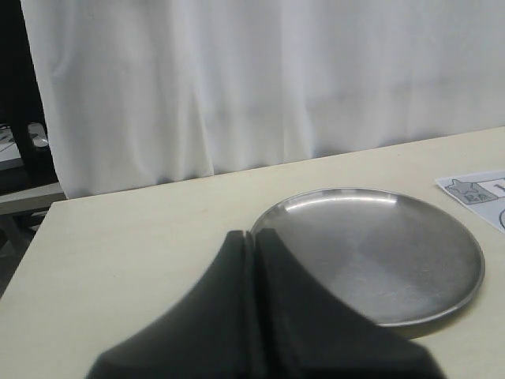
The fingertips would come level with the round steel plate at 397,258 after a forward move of 266 millimetres.
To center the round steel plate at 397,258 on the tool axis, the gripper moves 158 millimetres to the right and 167 millimetres down.
